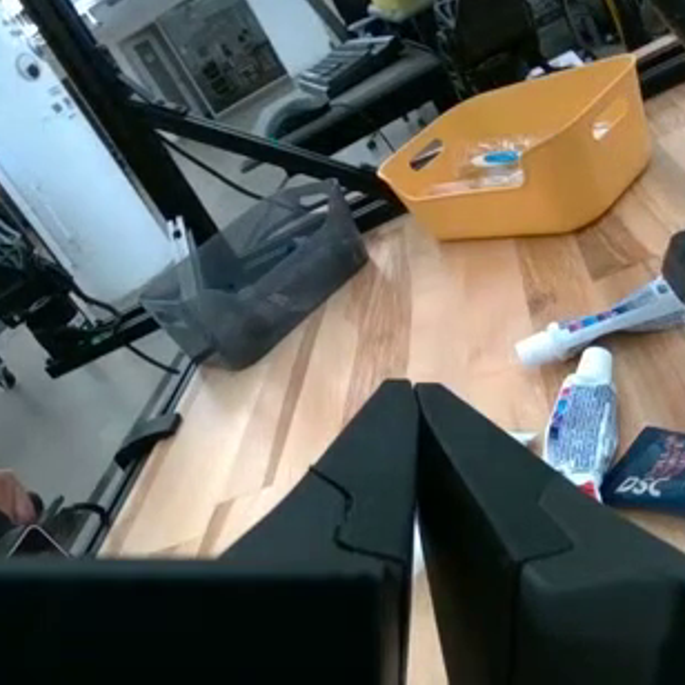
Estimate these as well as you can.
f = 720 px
Using the orange bin at (570,159) as the anchor, say whether the grey bin at (234,296) is right or left of it in the image.
left
Is the grey bin at (234,296) wider than a width of 10 centimeters? (Y/N)
Y
Using the orange bin at (570,159) as the origin, is the grey bin at (234,296) up or down along the image's vertical axis?
down
